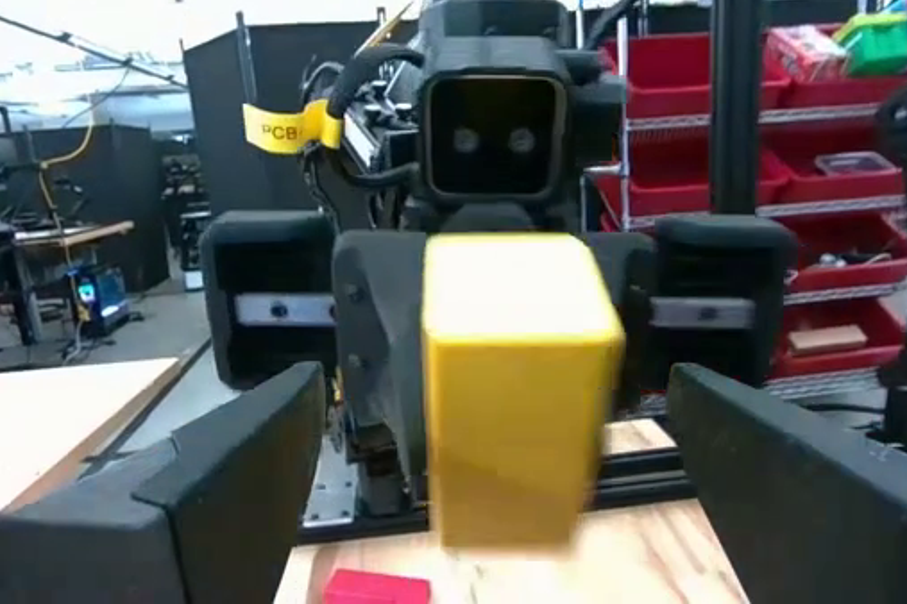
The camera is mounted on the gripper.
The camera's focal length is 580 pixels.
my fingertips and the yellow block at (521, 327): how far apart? 16 mm
